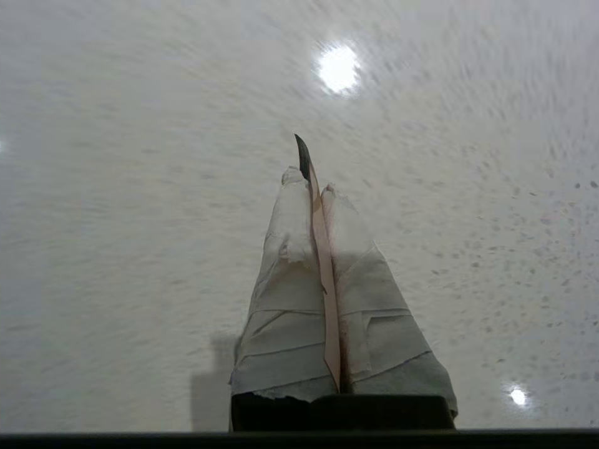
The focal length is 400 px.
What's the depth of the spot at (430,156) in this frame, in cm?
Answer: 21.2
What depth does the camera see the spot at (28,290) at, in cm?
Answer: 22.8
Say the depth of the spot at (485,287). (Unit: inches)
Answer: 8.5
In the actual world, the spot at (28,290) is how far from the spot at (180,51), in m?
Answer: 0.164
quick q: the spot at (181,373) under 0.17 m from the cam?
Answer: no
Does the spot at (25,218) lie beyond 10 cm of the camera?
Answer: yes
